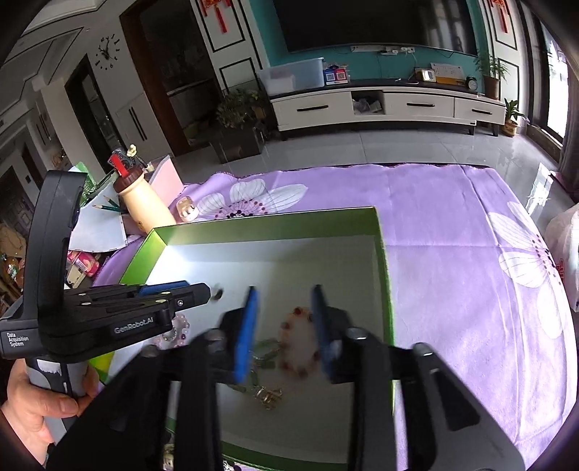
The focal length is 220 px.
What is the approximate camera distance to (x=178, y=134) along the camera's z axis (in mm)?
2322

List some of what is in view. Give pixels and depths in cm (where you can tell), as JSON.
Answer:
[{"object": "white floor", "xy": [416, 146], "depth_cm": 125.0}, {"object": "brown cap", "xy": [129, 179], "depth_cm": 29.3}, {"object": "pink bead bracelet", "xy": [174, 330]}, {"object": "green chain", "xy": [254, 376]}]

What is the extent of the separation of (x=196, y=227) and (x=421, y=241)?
268mm

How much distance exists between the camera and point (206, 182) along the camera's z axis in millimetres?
458

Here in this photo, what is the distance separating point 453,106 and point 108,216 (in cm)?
207.5

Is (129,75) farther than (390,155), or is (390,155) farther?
(129,75)

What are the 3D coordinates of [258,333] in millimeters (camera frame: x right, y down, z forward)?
(-28, 97, 207)

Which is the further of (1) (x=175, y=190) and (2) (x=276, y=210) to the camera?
(1) (x=175, y=190)

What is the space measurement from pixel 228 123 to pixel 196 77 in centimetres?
204.3

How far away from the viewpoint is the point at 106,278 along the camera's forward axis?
13.23 inches

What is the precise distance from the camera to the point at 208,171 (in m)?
1.729

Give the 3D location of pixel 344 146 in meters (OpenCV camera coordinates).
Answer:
(0.405, -0.621, 1.433)

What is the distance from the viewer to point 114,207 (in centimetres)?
33.8

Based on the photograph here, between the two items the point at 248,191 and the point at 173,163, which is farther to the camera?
the point at 173,163

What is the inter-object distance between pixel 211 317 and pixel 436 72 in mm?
2171

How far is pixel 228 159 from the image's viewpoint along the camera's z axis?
1.718 meters

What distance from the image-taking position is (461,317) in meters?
0.156

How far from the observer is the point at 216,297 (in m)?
0.251
